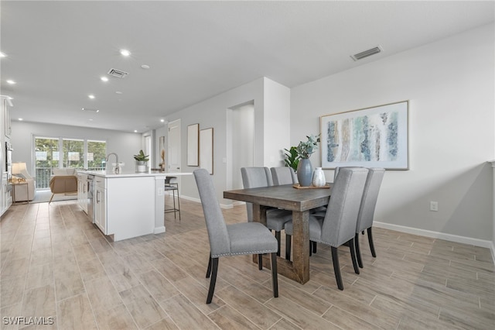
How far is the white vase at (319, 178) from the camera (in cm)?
243.9
